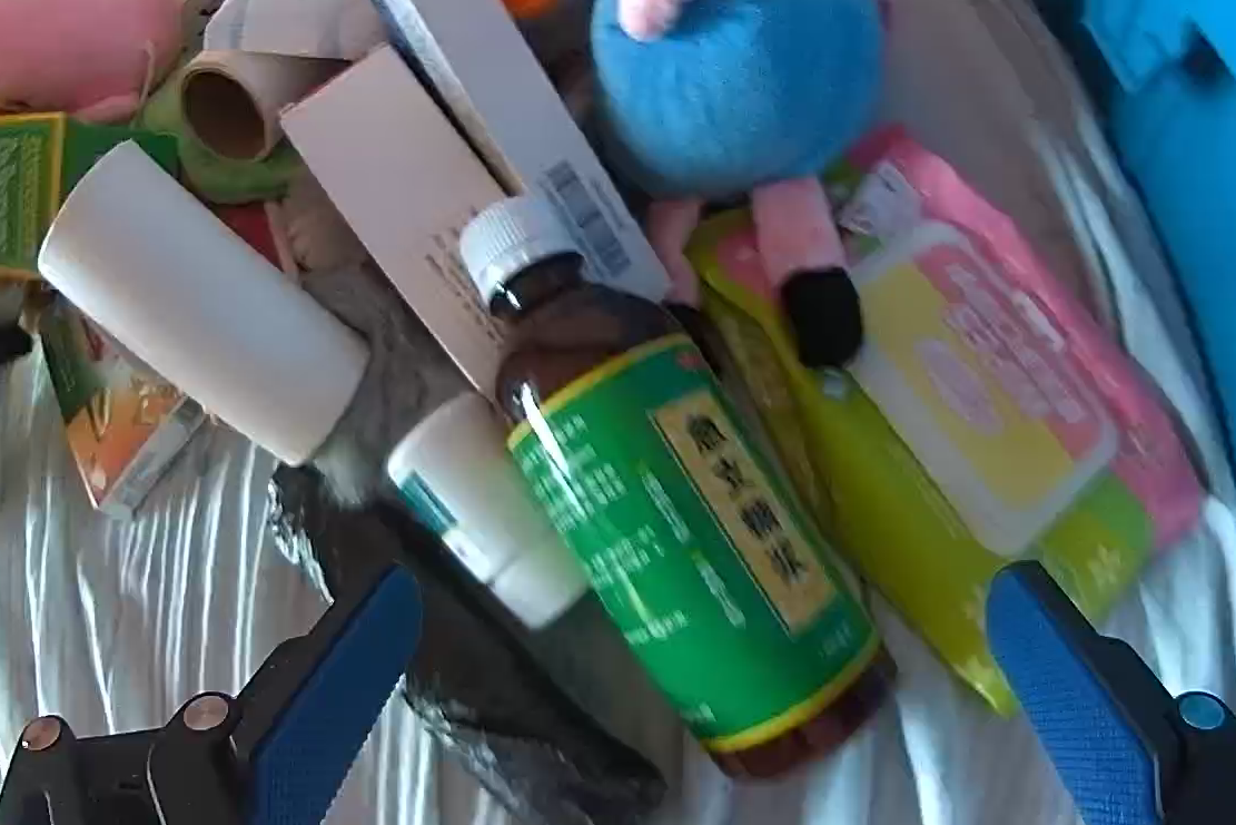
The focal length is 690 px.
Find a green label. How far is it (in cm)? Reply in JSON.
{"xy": [739, 611], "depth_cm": 13.2}
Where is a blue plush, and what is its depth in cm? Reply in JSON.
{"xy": [758, 88], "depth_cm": 16.3}
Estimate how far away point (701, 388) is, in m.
0.15
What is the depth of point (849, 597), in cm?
14.4
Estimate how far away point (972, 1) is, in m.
0.28
